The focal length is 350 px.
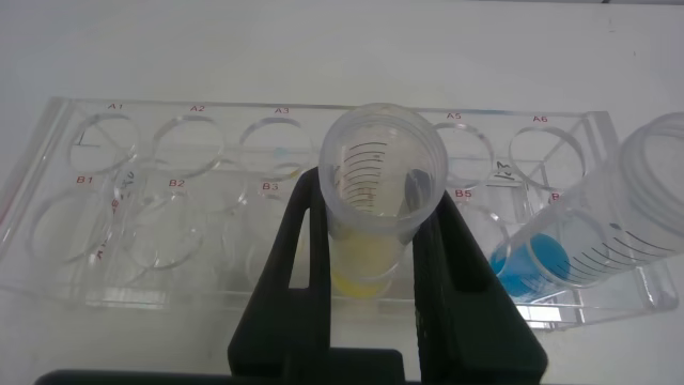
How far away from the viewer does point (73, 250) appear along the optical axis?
0.202 metres

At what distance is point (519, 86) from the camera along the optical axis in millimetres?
248

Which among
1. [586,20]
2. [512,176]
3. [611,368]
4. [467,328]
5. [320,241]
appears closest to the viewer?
[467,328]

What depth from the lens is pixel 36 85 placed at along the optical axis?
0.258 metres

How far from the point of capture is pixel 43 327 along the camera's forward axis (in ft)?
0.600

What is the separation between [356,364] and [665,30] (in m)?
0.365

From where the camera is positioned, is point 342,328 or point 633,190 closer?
point 633,190

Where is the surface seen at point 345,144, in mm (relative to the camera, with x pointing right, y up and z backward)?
(2, 15, -104)

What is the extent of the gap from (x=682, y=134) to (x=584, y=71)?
0.211 meters

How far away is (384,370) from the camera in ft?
0.209

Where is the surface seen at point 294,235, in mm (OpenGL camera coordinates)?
(-13, -11, -98)

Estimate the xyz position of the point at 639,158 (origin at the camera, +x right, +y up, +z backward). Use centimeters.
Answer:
(7.1, 0.9, -8.1)

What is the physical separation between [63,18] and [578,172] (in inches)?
16.27

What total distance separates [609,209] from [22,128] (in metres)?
0.332

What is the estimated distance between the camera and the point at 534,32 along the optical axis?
272 millimetres

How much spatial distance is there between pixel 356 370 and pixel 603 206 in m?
0.077

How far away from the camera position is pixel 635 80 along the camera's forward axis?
0.250 m

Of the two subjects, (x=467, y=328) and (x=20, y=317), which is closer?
(x=467, y=328)

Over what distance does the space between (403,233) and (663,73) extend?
28.8cm

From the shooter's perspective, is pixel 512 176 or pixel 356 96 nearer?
pixel 512 176

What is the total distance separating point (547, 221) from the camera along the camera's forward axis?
11.8 centimetres

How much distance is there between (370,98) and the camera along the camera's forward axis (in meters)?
0.245

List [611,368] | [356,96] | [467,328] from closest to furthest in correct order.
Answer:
1. [467,328]
2. [611,368]
3. [356,96]
